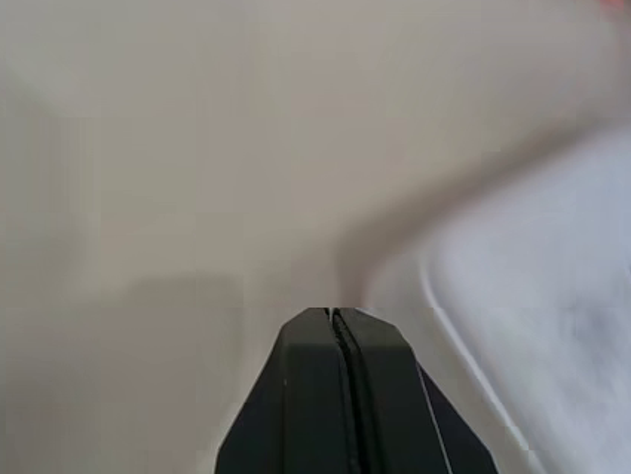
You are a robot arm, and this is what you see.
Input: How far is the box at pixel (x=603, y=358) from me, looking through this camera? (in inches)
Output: 5.0 inches
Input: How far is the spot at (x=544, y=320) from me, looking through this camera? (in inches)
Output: 4.9 inches
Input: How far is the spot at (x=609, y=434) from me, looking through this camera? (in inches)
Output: 4.7 inches
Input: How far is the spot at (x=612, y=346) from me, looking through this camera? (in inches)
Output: 5.2 inches
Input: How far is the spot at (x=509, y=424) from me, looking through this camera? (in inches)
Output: 4.4 inches
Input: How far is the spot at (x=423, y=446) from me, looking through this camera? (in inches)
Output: 2.4 inches
